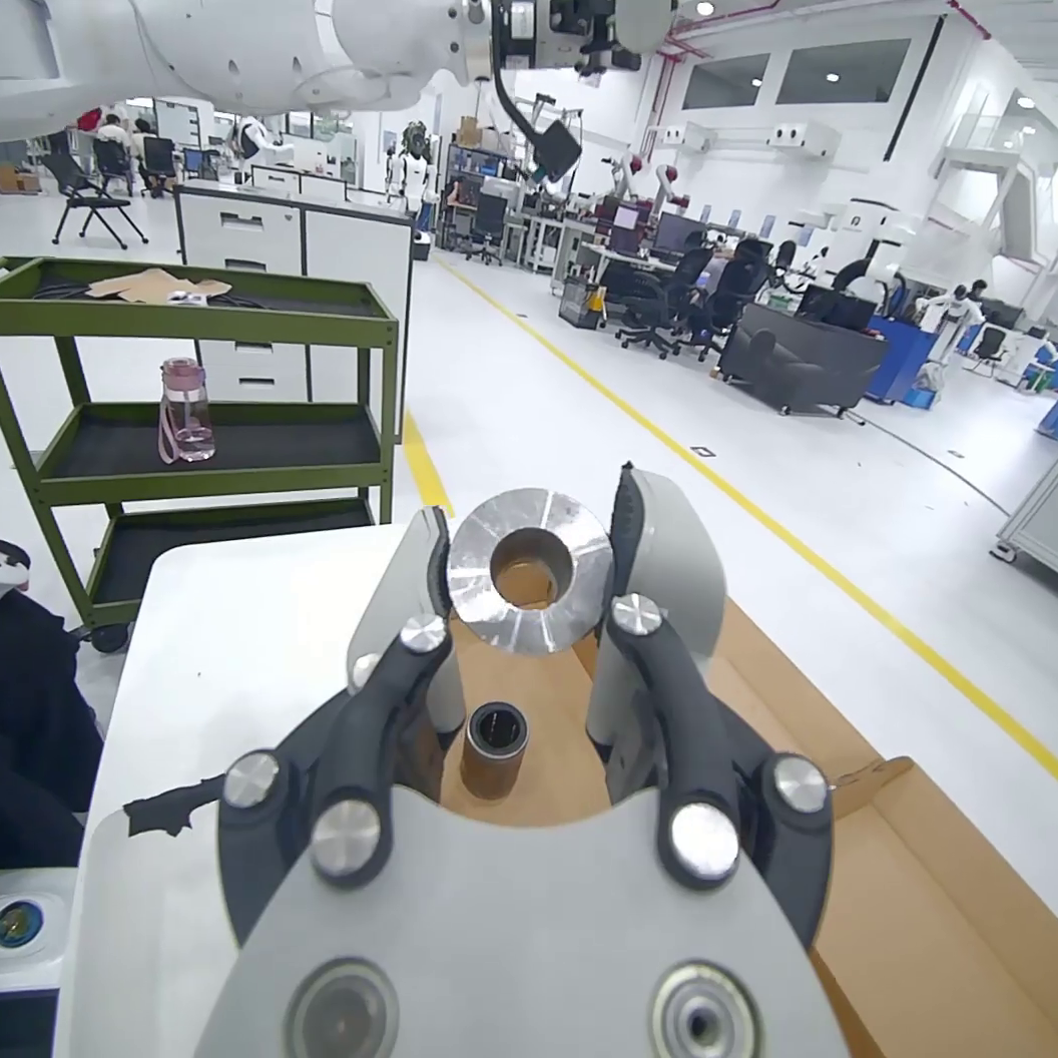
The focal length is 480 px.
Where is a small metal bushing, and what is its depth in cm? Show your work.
Position in the image: (498, 728)
Edges: (486, 799), (502, 702)
Span in the image = sqrt((502 - 486)^2 + (799 - 702)^2) = 98 px
Actual span ≈ 8.2 cm
Depth = focal length * actual span / span in the image = 480 * 8.2 / 98 = 40.2 cm
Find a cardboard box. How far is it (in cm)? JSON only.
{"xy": [939, 953], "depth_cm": 32.3}
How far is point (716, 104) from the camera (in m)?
5.72
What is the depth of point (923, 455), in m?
3.15
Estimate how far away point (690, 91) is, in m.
5.91
